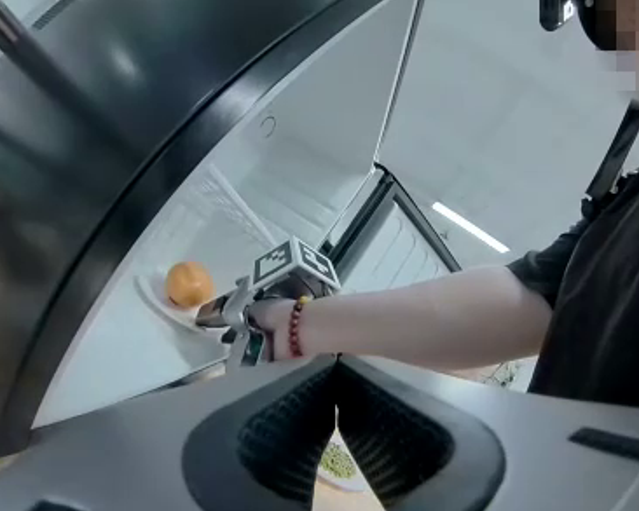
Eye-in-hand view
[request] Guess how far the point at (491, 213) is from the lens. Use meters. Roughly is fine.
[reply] 3.74m.
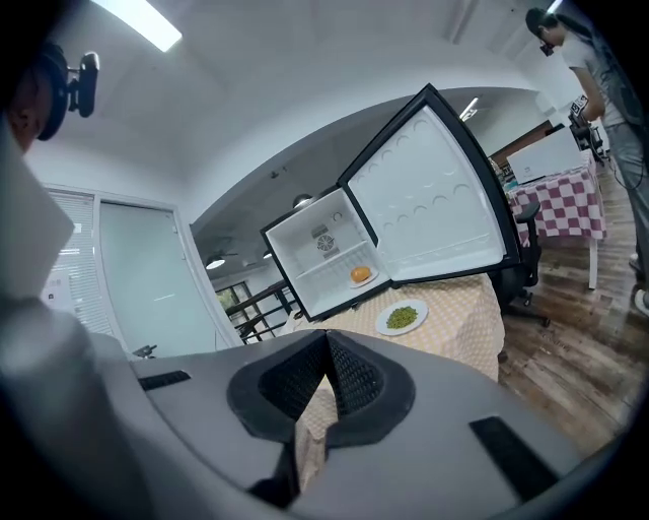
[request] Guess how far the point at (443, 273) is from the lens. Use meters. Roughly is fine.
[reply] 0.35m.
